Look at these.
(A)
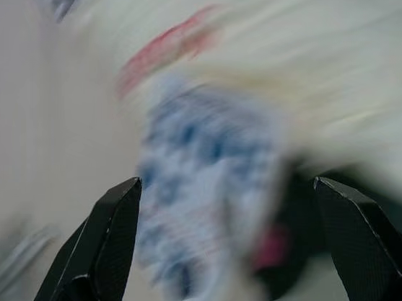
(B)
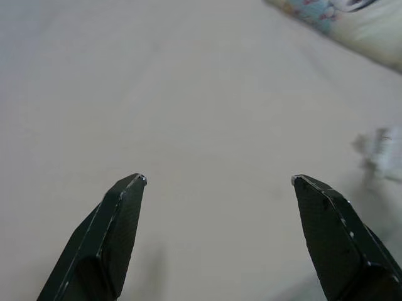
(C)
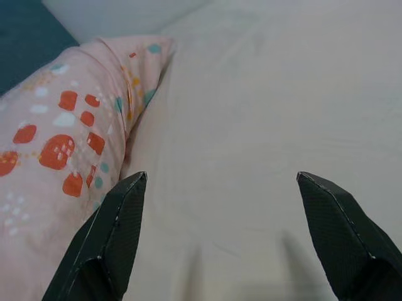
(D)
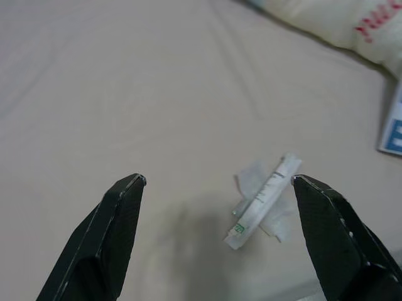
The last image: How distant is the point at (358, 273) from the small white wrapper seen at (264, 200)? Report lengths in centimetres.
27.1 centimeters

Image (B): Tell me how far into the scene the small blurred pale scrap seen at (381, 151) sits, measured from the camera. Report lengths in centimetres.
44.6 centimeters

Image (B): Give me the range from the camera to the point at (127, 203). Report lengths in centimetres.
8.4 centimeters

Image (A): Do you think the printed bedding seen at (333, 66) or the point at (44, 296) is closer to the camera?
the point at (44, 296)

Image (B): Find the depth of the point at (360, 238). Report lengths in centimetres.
6.9 centimeters

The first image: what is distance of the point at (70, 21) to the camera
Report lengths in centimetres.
51.4 centimeters

